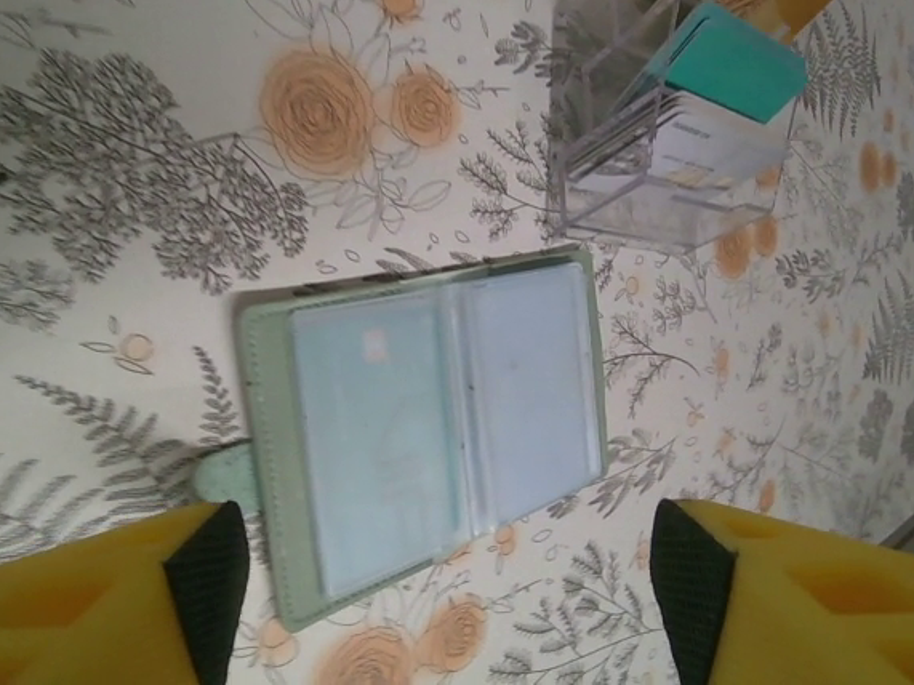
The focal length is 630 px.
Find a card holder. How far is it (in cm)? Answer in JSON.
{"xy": [426, 408], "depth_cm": 22.7}
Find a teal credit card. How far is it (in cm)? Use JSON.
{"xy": [717, 60], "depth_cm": 23.7}
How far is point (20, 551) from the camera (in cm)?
15.4
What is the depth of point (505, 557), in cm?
25.4
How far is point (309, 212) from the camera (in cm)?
19.9
